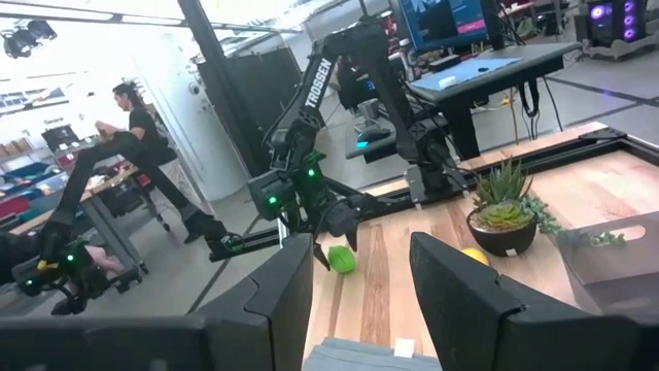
Estimate the distance from the camera to the fruit located at [341, 259]. Answer in feet.
=> 2.1 ft
How distant is pixel [78, 114] from the fruit located at [341, 259]? Answer in feet.
=> 14.2 ft
How far into the scene is pixel [33, 99], counting from the camera? Answer in feet.
=> 11.6 ft
Could you estimate how far pixel [195, 275] is from the camera? Answer in feet.
=> 9.6 ft
Is pixel [78, 114] farther from the camera than pixel [539, 157], or is it the other way around?
=> pixel [78, 114]
